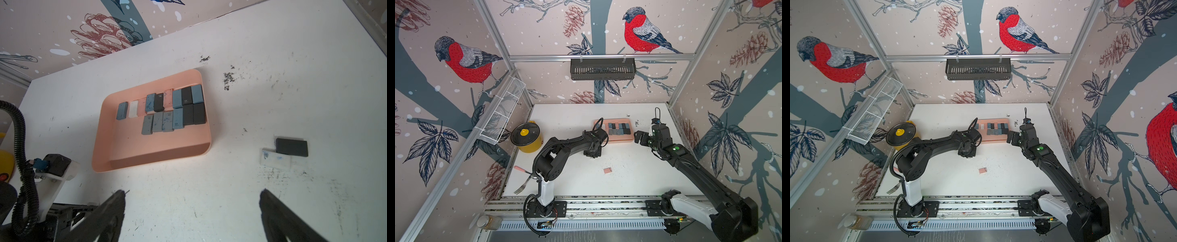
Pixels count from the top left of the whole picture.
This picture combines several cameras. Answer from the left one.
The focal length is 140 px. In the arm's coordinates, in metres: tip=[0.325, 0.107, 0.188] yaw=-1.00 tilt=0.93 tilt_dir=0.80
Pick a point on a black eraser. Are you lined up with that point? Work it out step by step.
Black eraser: pixel (292, 147)
Spot straight below the gripper: (221, 191)
Gap right in the image ≈ 0.127 m
Gap up in the image ≈ 0.066 m
Image right, in the arm's axes = (cos(yaw), sin(yaw)) = (cos(-1.00), sin(-1.00)) = (0.540, -0.841)
Image up, in the arm's axes = (-sin(yaw), cos(yaw)) = (0.841, 0.540)
Move = gap right × image right + gap up × image up = 0.127 × (0.540, -0.841) + 0.066 × (0.841, 0.540) = (0.124, -0.071) m
New position = tip + move = (0.325, 0.107) + (0.124, -0.071) = (0.449, 0.036) m
Length of the move = √(0.124² + (-0.071)²) = 0.143 m
Lined up (within 0.02 m)? 0.143 ≥ 0.02, so no
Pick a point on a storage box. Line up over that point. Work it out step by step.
Storage box: pixel (146, 151)
Spot straight below the gripper: (221, 191)
Gap right in the image ≈ -0.165 m
Gap up in the image ≈ 0.078 m
Image right, in the arm's axes = (cos(yaw), sin(yaw)) = (cos(-1.00), sin(-1.00)) = (0.540, -0.841)
Image up, in the arm's axes = (-sin(yaw), cos(yaw)) = (0.841, 0.540)
Move = gap right × image right + gap up × image up = -0.165 × (0.540, -0.841) + 0.078 × (0.841, 0.540) = (-0.024, 0.181) m
New position = tip + move = (0.325, 0.107) + (-0.024, 0.181) = (0.301, 0.288) m
Length of the move = √((-0.024)² + 0.181²) = 0.183 m
Lined up already (within 0.02 m)? 0.183 ≥ 0.02, so no
